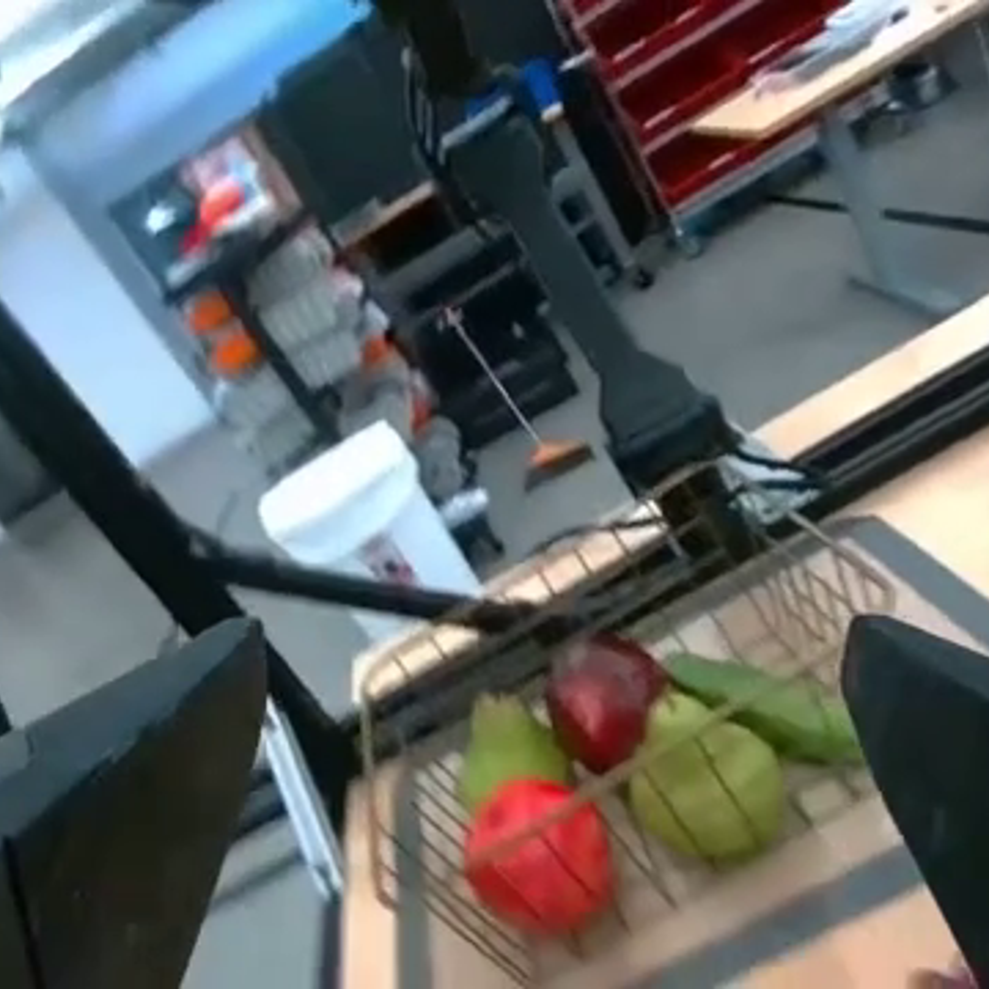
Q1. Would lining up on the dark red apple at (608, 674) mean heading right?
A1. yep

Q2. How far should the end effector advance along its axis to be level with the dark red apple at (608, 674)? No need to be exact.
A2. The dark red apple at (608, 674): 37cm.

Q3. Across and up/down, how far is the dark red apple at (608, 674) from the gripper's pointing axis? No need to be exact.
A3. You'd move 7cm right and 23cm down.

